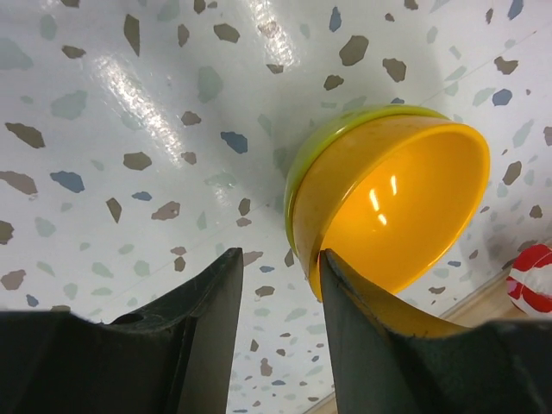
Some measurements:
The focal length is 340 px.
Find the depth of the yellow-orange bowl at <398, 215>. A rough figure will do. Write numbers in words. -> twenty-three centimetres
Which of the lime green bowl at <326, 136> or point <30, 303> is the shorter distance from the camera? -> the lime green bowl at <326, 136>
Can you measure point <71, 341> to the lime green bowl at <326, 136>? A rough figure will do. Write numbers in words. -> fourteen centimetres
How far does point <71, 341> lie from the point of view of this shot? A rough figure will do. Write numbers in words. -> four centimetres
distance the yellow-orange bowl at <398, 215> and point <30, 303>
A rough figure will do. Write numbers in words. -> twenty-seven centimetres
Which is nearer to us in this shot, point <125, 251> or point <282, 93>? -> point <282, 93>
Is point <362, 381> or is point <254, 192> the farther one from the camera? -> point <254, 192>
